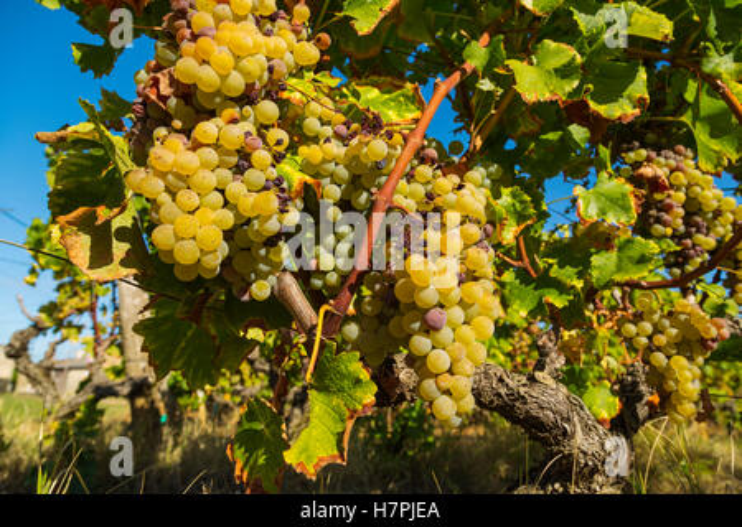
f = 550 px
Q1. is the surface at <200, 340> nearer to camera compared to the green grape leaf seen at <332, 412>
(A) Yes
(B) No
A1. B

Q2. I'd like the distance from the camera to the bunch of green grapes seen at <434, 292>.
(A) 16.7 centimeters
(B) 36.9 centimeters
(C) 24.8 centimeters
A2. B

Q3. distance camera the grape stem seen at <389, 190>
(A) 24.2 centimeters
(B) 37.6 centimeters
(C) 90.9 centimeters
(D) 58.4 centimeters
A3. B

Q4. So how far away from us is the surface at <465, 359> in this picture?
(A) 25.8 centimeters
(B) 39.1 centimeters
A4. B

